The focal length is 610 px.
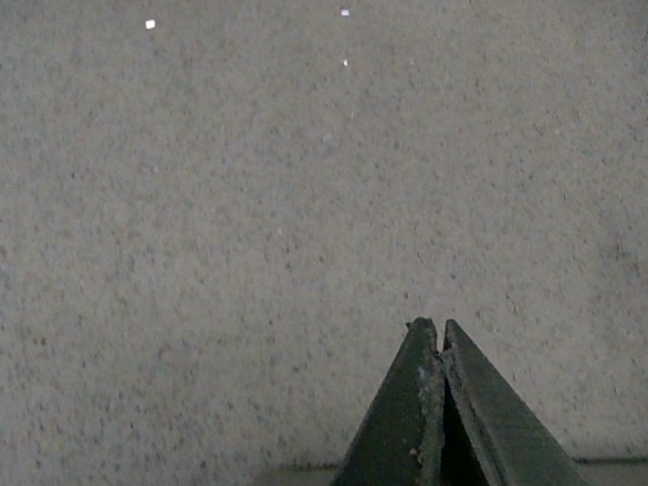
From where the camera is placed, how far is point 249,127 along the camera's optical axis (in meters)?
0.342

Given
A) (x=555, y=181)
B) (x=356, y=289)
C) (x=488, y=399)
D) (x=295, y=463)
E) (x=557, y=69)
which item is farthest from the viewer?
(x=557, y=69)

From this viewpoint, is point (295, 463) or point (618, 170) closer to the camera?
point (295, 463)

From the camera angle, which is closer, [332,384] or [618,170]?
[332,384]

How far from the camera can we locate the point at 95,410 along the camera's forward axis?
0.891 ft

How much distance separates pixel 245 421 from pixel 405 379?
0.668 feet

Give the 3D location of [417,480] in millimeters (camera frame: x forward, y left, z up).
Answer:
(65, -10, -25)

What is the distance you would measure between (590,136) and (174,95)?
0.797ft

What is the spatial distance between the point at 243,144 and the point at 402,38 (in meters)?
0.126

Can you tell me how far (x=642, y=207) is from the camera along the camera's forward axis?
32.8cm

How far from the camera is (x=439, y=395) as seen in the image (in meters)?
0.079

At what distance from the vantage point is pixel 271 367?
11.05 inches

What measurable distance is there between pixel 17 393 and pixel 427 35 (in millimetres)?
297

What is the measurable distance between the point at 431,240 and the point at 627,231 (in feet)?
0.361

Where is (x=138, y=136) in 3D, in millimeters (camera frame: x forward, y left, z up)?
(337, 100, 58)

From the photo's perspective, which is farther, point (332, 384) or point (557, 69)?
point (557, 69)

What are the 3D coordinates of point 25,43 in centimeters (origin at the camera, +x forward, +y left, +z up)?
(36.4, 17.4, 11.6)

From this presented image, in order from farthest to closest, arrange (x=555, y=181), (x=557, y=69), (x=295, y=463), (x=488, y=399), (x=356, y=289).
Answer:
1. (x=557, y=69)
2. (x=555, y=181)
3. (x=356, y=289)
4. (x=295, y=463)
5. (x=488, y=399)

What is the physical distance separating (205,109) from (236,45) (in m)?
0.051

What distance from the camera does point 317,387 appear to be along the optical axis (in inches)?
10.87

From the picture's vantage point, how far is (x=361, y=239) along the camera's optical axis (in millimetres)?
312

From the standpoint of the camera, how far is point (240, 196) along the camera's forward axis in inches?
12.65

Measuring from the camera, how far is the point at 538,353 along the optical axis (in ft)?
0.945
